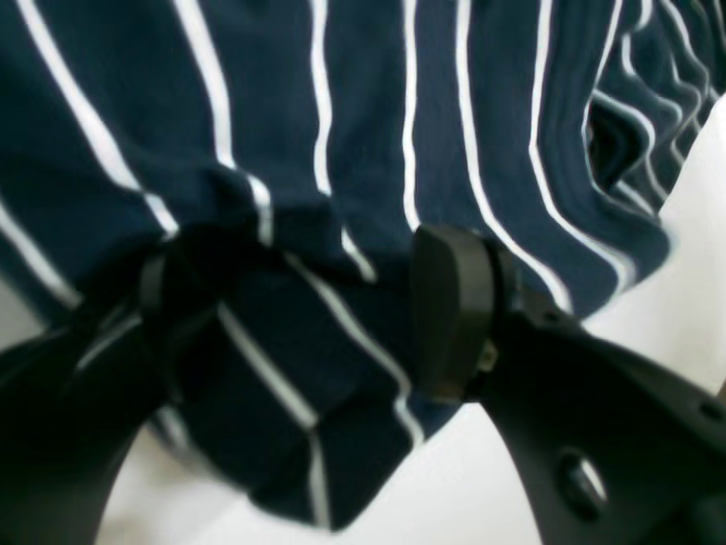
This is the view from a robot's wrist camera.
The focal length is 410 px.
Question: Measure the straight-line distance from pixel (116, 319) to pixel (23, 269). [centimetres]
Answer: 2.7 cm

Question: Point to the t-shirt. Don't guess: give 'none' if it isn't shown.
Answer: (363, 137)

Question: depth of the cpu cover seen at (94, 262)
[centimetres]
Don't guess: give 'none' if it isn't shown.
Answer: none

